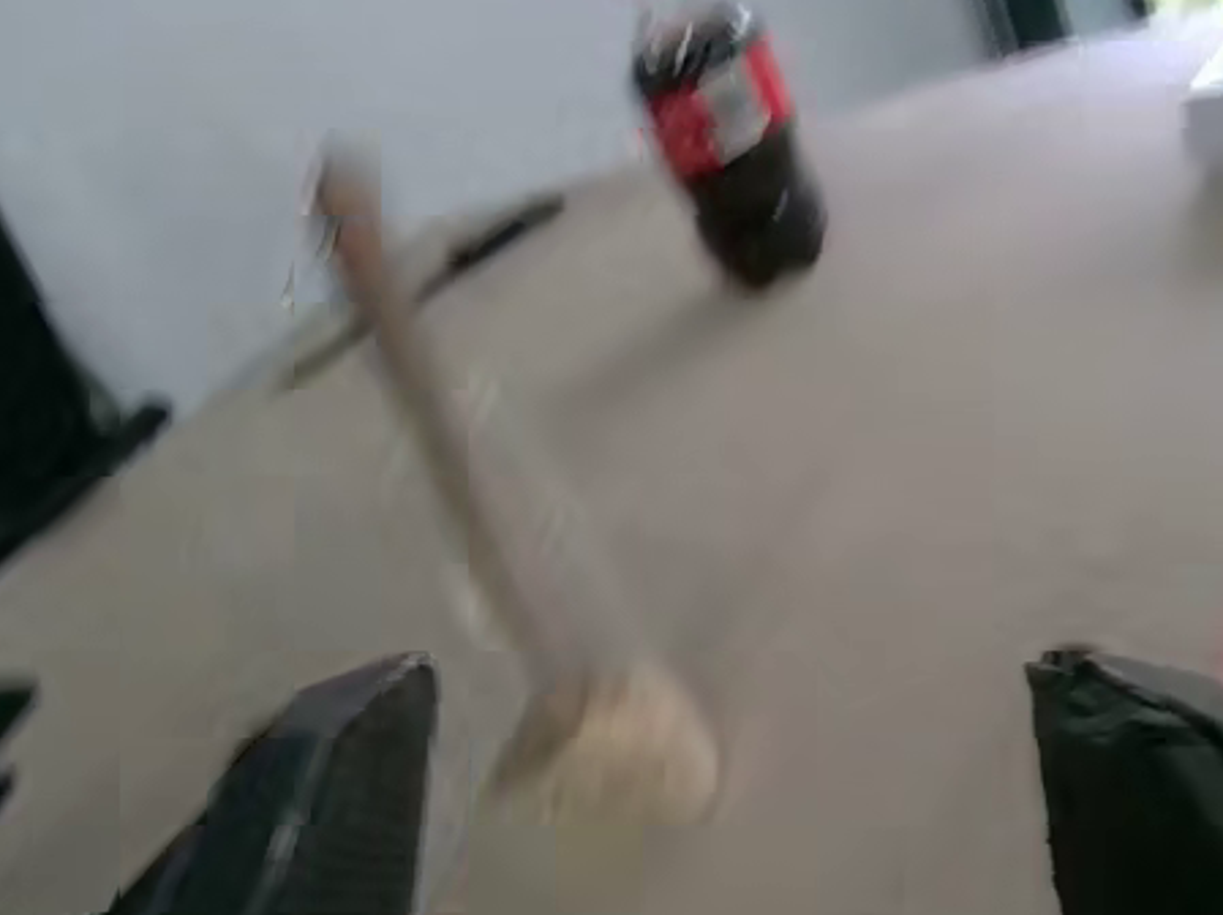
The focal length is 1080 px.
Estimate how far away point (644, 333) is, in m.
0.553
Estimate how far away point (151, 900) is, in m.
0.064
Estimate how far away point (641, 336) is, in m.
0.552
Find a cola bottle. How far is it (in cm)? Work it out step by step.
Position in the image: (706, 74)
Edge pixels: (654, 134), (785, 88)
Apparent size = √((785 − 654)² + (134 − 88)²) = 139 px
Real size ≈ 6.1 cm
Depth = focal length × real size ÷ apparent size = 1080 × 6.1 ÷ 139 = 47.4 cm
